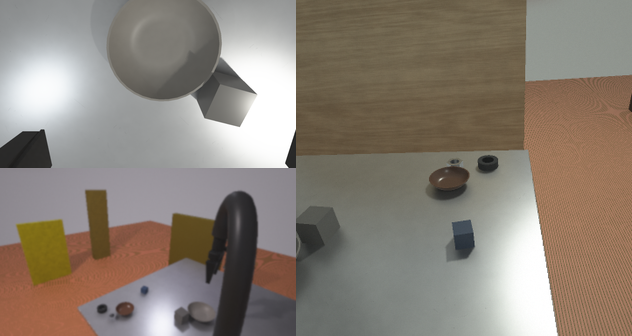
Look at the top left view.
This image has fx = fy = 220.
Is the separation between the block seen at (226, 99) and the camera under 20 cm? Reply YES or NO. NO.
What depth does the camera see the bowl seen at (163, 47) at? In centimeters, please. 30.3 cm.
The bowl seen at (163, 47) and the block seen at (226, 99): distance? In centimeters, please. 10.8 cm.
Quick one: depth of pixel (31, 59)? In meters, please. 0.315 m.
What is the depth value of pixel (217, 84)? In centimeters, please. 28.0 cm.
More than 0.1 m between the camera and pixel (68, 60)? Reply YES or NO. YES.
